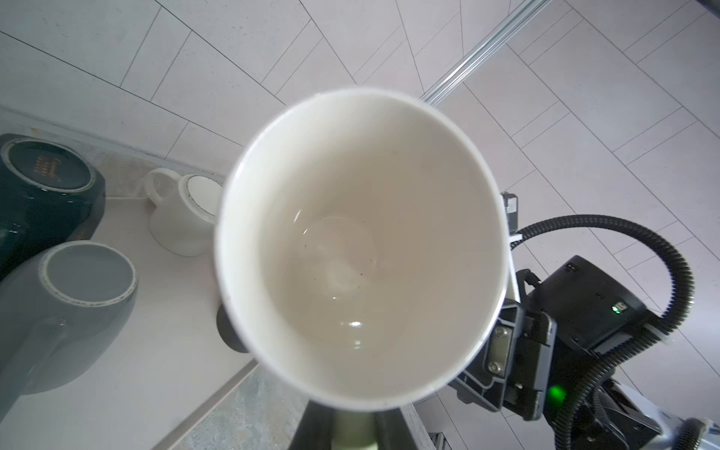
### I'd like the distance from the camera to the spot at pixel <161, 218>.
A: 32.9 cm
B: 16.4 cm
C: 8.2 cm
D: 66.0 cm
A

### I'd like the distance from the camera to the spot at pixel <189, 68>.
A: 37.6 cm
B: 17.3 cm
A

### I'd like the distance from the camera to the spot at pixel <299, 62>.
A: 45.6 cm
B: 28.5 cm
A

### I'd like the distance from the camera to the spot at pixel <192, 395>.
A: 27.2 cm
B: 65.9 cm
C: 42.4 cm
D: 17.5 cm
A

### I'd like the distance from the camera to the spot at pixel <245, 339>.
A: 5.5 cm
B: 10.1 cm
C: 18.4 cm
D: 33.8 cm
A

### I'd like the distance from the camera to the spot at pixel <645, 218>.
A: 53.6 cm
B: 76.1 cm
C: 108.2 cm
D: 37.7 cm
A

